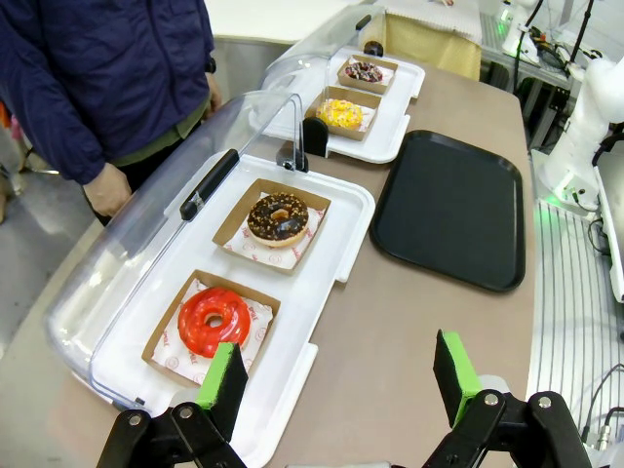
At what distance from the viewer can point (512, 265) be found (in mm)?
520

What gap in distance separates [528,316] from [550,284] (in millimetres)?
249

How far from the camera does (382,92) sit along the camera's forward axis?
793 mm

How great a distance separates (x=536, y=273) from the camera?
64.8 centimetres

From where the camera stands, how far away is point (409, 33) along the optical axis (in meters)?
1.105

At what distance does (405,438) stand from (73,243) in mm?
1782

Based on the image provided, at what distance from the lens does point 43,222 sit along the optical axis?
160.0 centimetres

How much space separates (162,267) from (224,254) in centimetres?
9.8

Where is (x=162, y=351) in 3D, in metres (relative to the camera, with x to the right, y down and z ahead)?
(-0.190, 0.143, 0.407)

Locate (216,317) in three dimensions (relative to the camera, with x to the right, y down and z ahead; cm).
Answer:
(-11.8, 9.7, 42.2)

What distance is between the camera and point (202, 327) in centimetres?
40.5

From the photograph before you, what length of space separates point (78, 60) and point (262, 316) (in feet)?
1.610

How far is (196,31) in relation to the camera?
59.5 centimetres

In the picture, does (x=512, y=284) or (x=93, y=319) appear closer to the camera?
(x=93, y=319)

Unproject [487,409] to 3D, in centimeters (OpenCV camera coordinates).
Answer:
(4.9, 4.8, 8.2)

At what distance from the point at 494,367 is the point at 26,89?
79.4cm

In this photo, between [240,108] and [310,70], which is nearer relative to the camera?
[240,108]

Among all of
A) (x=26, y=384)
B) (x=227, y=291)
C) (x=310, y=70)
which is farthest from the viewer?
(x=26, y=384)

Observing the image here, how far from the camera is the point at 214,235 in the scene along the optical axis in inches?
19.51

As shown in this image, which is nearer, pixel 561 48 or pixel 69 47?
pixel 69 47

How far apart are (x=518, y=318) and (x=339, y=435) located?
0.314 metres

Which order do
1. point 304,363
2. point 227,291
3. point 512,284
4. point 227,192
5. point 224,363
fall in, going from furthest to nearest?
1. point 227,192
2. point 512,284
3. point 227,291
4. point 304,363
5. point 224,363

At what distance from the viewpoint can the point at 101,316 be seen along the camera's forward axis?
26.7 cm
